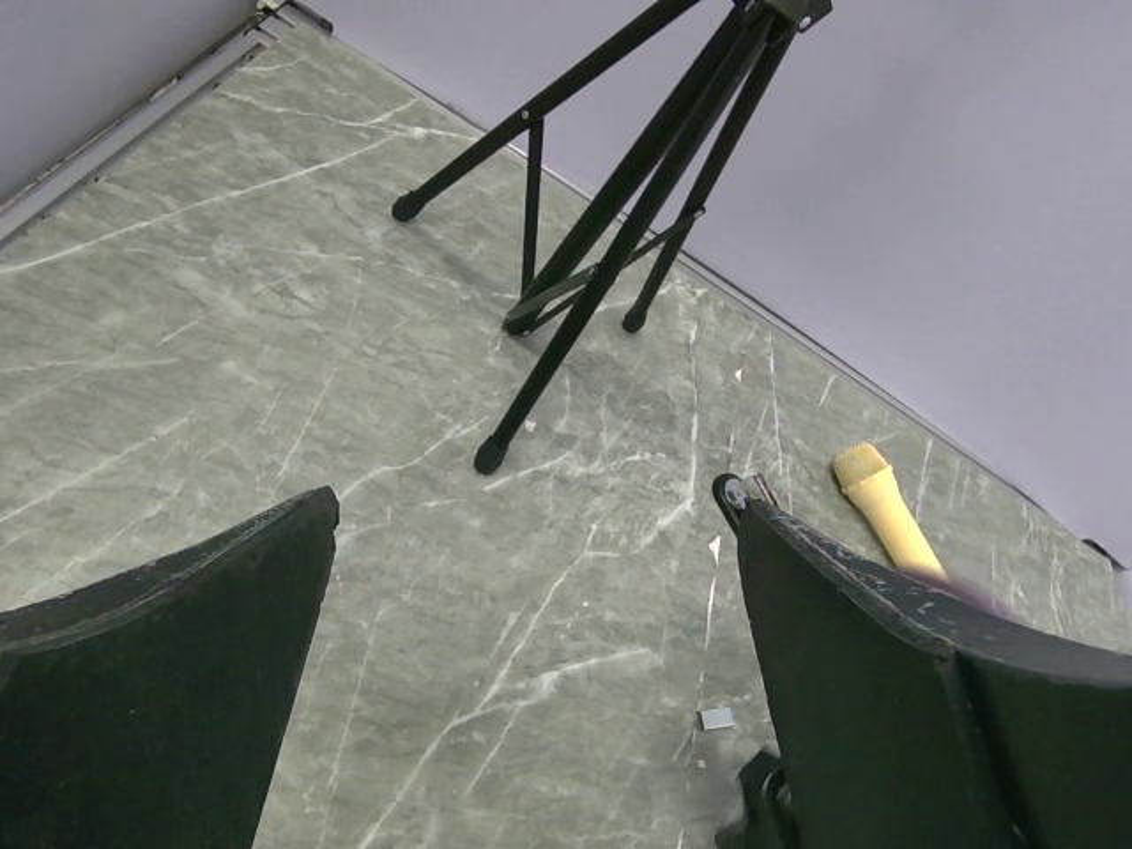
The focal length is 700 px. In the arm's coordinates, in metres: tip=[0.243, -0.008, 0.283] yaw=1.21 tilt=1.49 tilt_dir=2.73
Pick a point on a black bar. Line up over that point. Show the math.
Black bar: pixel (627, 39)
Where the gripper would land: (283, 724)
Error right in the image: about 0.059 m
Error up in the image: about 0.311 m
Image right, in the arm's axes = (cos(yaw), sin(yaw)) = (cos(1.21), sin(1.21)) = (0.353, 0.936)
Image up, in the arm's axes = (-sin(yaw), cos(yaw)) = (-0.936, 0.353)
Move = error right * image right + error up * image up = 0.059 * (0.353, 0.936) + 0.311 * (-0.936, 0.353) = (-0.270, 0.165) m
Goal = tip + move = (0.243, -0.008) + (-0.270, 0.165) = (-0.027, 0.157) m
Length of the move = sqrt((-0.270)^2 + 0.165^2) = 0.316 m
Lined up before moving (within 0.02 m)? 0.316 >= 0.02, so no
